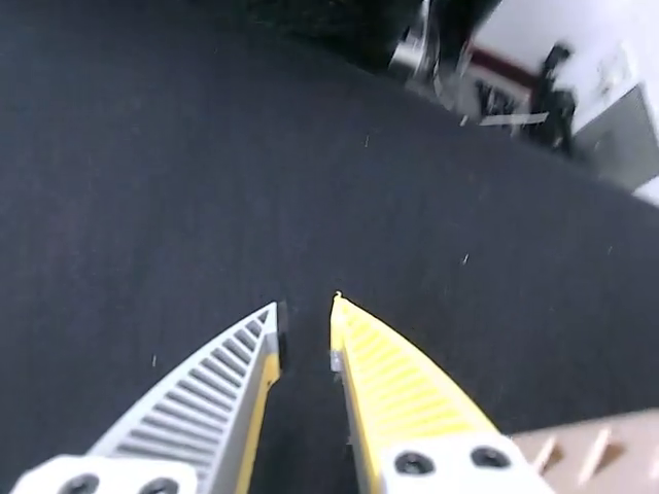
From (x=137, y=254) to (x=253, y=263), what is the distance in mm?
39

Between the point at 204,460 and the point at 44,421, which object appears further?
the point at 44,421

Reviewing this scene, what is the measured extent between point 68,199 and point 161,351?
0.063m

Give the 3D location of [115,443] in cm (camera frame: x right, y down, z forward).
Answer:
(-3.5, 3.5, 8.1)

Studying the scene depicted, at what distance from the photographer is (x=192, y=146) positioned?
18.4 centimetres

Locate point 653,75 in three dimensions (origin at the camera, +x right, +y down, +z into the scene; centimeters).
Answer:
(72.3, -35.6, 100.6)

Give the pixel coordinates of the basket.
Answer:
[597,453]

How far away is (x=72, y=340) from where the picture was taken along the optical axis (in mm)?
143

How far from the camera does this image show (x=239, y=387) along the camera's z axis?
0.098m

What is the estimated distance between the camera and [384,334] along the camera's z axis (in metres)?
0.113

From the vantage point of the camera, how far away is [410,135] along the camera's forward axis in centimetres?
22.2

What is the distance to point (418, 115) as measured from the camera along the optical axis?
23.0cm

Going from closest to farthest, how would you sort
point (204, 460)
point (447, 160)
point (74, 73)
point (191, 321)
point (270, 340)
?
point (204, 460) → point (270, 340) → point (191, 321) → point (74, 73) → point (447, 160)

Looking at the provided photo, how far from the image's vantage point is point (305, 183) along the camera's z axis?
192mm

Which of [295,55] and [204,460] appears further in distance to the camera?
[295,55]

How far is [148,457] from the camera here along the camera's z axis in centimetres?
7.9

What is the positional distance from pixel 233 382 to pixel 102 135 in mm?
122

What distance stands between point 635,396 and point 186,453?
0.195 m
